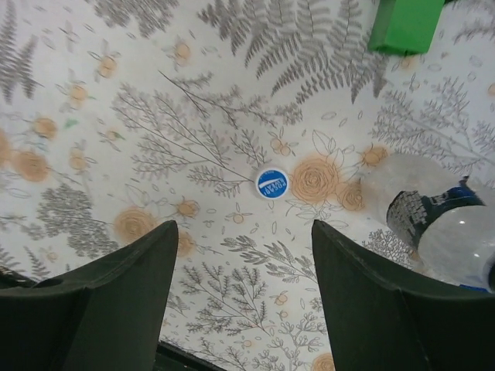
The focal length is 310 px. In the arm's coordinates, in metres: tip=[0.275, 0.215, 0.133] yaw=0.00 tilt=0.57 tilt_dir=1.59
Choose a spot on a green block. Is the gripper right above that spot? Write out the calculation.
Green block: at (404, 26)
Where the gripper would land: (247, 169)
Offset right in the picture ~ 0.107 m
Offset up in the picture ~ 0.108 m
Picture right, in the arm's axes = (cos(yaw), sin(yaw)) = (cos(0.00), sin(0.00)) = (1.000, 0.000)
Picture up, in the arm's axes = (-sin(yaw), cos(yaw)) = (0.000, 1.000)
Move = offset right * picture right + offset up * picture up = 0.107 * (1.000, 0.000) + 0.108 * (0.000, 1.000) = (0.107, 0.108) m
Goal = tip + move = (0.275, 0.215) + (0.107, 0.108) = (0.382, 0.323) m
Distance to move = sqrt(0.107**2 + 0.108**2) = 0.152 m
Lined up (within 0.02 m)? 0.152 >= 0.02, so no
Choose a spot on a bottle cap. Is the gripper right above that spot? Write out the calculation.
Bottle cap: at (272, 181)
Where the gripper would land: (247, 169)
Offset right in the picture ~ 0.021 m
Offset up in the picture ~ -0.007 m
Picture right, in the arm's axes = (cos(yaw), sin(yaw)) = (cos(0.00), sin(0.00)) = (1.000, 0.000)
Picture up, in the arm's axes = (-sin(yaw), cos(yaw)) = (0.000, 1.000)
Move = offset right * picture right + offset up * picture up = 0.021 * (1.000, 0.000) + (-0.007) * (0.000, 1.000) = (0.021, -0.007) m
Goal = tip + move = (0.275, 0.215) + (0.021, -0.007) = (0.296, 0.208) m
Distance to move = sqrt(0.021**2 + (-0.007)**2) = 0.022 m
Lined up (within 0.02 m)? 0.022 >= 0.02, so no
